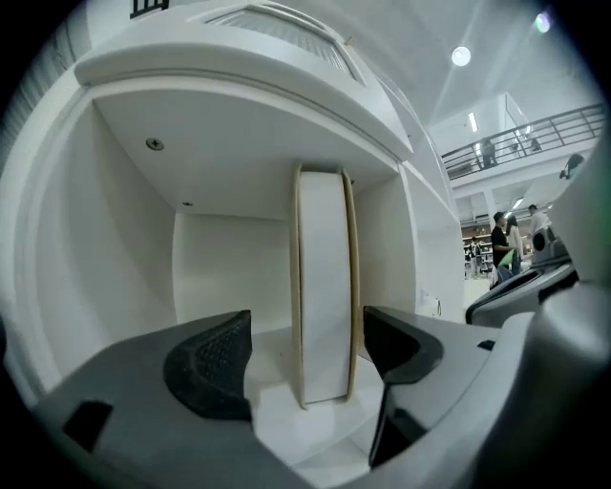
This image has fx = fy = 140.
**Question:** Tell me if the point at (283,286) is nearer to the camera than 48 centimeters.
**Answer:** Yes

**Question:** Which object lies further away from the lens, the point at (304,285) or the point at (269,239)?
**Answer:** point at (269,239)

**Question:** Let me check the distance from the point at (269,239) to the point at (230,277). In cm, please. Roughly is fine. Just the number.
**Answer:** 11

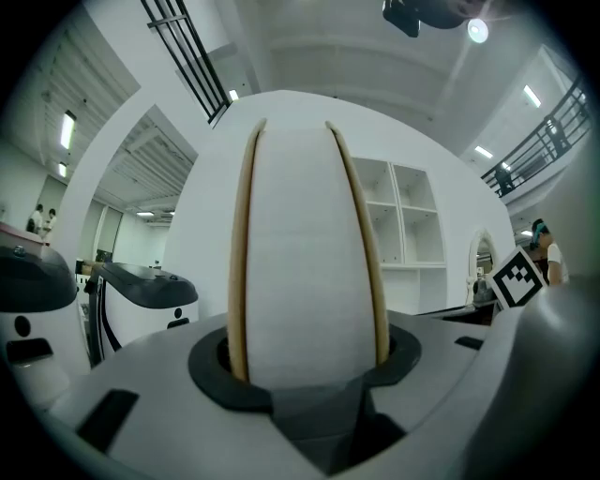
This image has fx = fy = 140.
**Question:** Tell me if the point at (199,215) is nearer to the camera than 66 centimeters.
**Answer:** No

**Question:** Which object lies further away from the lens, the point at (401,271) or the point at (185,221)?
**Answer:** point at (185,221)

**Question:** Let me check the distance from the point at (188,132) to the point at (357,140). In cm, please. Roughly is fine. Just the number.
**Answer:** 176

